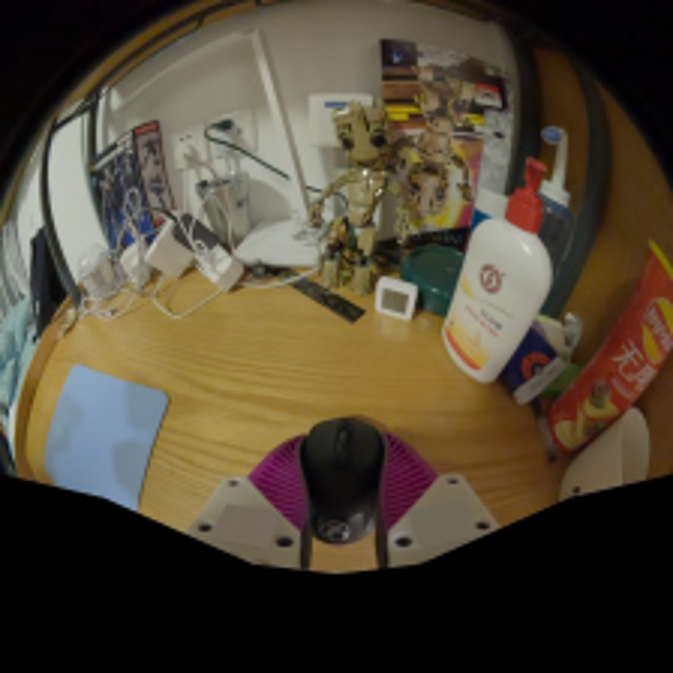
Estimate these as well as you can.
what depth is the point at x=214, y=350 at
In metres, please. The point at x=214, y=350 sits about 0.271 metres away.
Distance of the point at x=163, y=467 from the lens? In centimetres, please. Roughly 17.7 centimetres from the viewpoint.
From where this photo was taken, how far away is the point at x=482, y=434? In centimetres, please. Estimated at 19.4 centimetres.
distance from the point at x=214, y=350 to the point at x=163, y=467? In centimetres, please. Straight line: 14.2 centimetres.
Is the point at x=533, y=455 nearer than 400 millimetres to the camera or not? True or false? true
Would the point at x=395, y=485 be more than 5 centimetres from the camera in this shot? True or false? true
